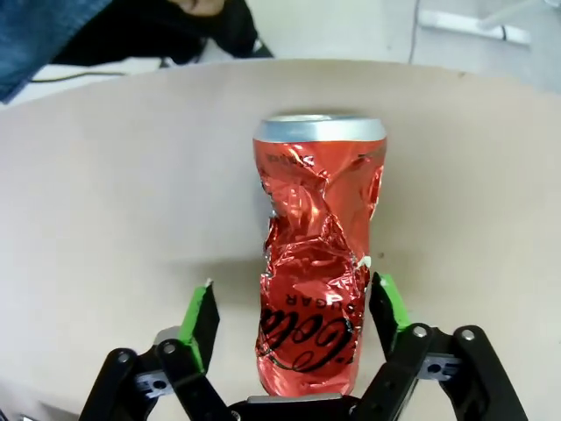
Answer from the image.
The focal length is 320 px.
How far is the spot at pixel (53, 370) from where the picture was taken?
208 millimeters.

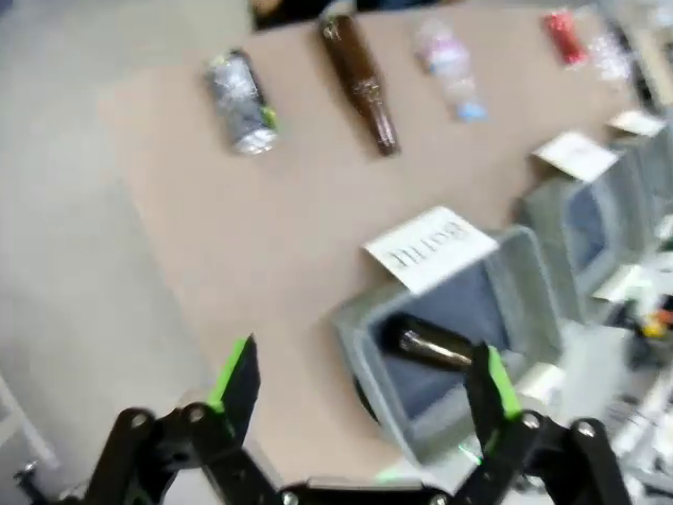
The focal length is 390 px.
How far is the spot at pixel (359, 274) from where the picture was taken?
475 millimeters.

